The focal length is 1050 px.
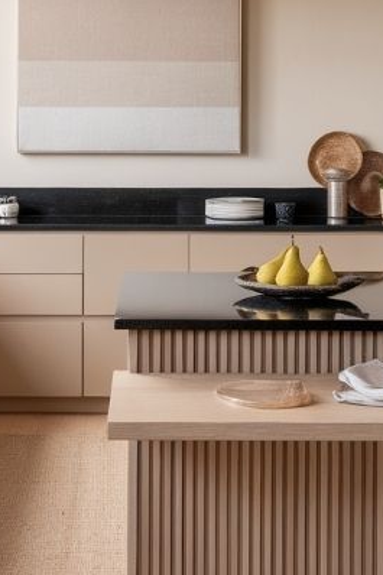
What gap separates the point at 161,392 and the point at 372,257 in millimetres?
2495

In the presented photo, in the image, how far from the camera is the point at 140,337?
2.43 metres

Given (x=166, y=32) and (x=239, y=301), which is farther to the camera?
(x=166, y=32)

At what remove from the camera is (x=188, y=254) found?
178 inches

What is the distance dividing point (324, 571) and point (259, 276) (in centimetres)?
70

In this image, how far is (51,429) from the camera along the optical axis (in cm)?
445

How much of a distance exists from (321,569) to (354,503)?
166 mm

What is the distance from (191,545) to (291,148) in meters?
2.86

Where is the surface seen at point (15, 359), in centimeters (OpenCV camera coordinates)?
(-76, 31, 456)

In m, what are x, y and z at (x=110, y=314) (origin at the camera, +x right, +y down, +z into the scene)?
(-0.35, 0.11, 4.56)

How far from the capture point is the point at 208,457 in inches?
94.9

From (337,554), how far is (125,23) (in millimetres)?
3008

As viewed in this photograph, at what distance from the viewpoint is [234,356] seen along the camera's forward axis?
8.01 ft

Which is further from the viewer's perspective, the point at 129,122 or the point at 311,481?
the point at 129,122

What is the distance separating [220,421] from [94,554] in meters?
1.33

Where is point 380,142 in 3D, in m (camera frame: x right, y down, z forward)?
(0.89, -0.69, 4.98)

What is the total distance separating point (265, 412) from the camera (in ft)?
6.87

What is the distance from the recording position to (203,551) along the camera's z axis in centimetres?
243

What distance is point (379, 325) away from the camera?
7.93 ft

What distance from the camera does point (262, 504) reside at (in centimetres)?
243

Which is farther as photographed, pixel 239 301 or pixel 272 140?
pixel 272 140
